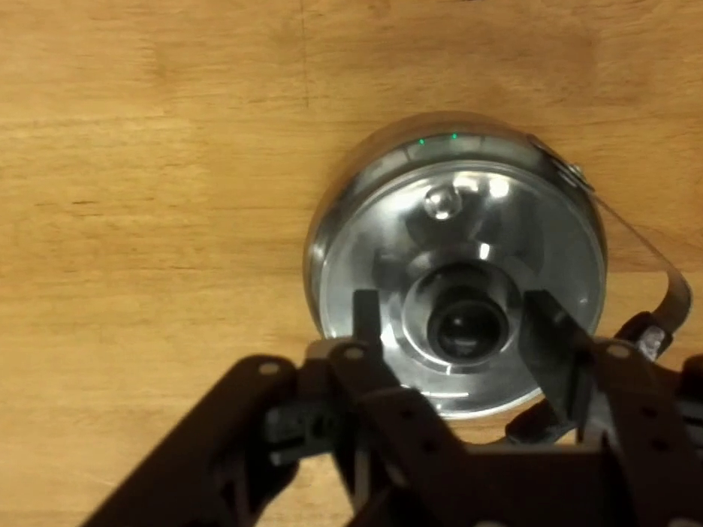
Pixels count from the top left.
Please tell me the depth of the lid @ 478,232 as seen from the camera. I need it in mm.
It's 171 mm away.
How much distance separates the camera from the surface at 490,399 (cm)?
18.9 cm, roughly.
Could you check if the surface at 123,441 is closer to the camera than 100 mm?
Nope
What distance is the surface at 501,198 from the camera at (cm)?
Somewhere near 16.8 cm.
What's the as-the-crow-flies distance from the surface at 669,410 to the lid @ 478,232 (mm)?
About 84 mm.
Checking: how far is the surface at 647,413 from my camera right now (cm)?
Estimated at 9.6 cm.
